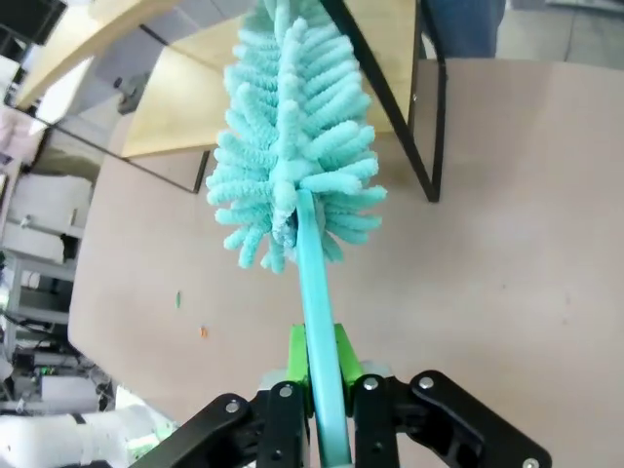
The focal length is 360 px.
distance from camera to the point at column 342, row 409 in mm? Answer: 100 mm
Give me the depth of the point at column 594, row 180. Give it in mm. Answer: 282 mm
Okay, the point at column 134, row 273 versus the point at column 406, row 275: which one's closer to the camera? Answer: The point at column 406, row 275
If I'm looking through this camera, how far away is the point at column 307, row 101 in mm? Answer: 152 mm
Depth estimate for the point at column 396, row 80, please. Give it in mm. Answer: 230 mm
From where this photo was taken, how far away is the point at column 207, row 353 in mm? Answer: 504 mm
